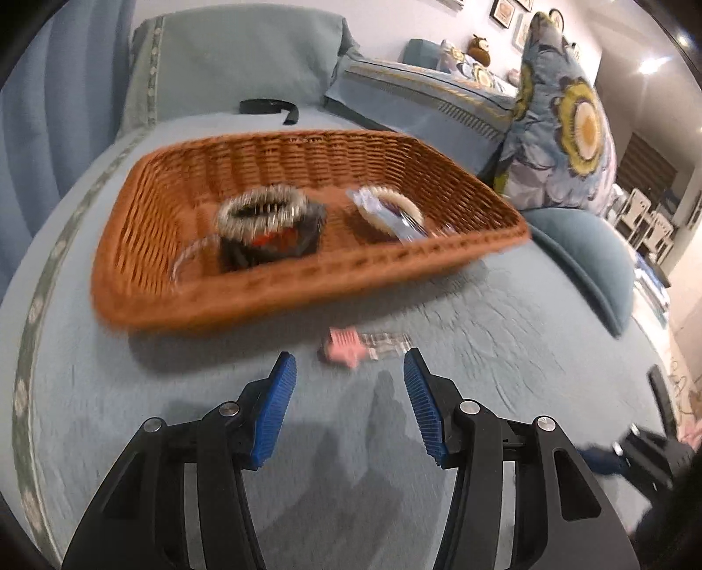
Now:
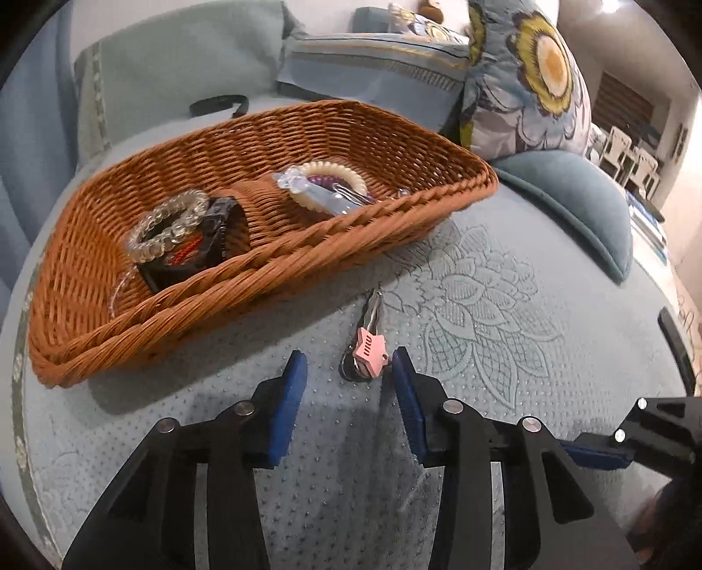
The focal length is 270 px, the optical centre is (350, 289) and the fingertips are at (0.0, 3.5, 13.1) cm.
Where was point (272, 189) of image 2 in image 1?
[338, 201]
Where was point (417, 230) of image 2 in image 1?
[460, 263]
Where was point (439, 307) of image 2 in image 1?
[468, 328]
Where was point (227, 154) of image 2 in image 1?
[297, 161]
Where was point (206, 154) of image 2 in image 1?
[278, 156]
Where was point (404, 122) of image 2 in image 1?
[457, 168]
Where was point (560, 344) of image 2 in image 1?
[560, 376]
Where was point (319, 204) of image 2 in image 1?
[387, 225]
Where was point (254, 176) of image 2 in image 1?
[316, 186]
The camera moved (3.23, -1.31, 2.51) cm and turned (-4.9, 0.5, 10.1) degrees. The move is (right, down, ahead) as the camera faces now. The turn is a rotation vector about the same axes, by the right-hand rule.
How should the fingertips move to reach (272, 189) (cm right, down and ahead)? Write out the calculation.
Match in image 1: (338, 201)
Lens distortion: too large to triangulate
Depth ≈ 19.8 cm
Right of the camera ≈ -6.2 cm
Down from the camera ≈ -8.0 cm
From the fingertips = (right, down, depth) - fingertips = (-6.2, -8.0, 19.8) - (0.0, 3.5, 13.1) = (-6.2, -11.5, 6.7) cm
Is that point where the fingertips would close? no
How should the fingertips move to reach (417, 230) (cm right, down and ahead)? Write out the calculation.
Match in image 1: (460, 263)
Lens distortion: too large to triangulate
Depth ≈ 16.5 cm
Right of the camera ≈ 4.2 cm
Down from the camera ≈ -3.8 cm
From the fingertips = (right, down, depth) - fingertips = (4.2, -3.8, 16.5) - (0.0, 3.5, 13.1) = (4.2, -7.3, 3.4) cm
Is that point where the fingertips would close? no
